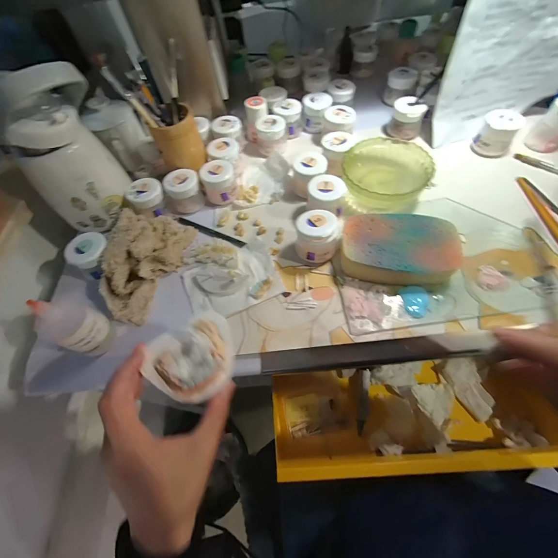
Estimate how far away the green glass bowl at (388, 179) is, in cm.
40.7
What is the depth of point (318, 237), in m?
0.331
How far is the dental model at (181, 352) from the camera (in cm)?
24.1
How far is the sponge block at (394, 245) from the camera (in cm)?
34.7
